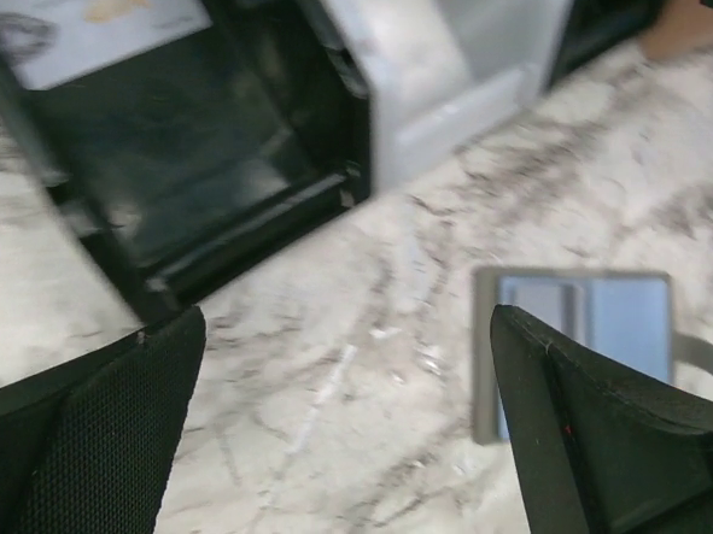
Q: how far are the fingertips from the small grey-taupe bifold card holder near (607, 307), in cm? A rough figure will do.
25

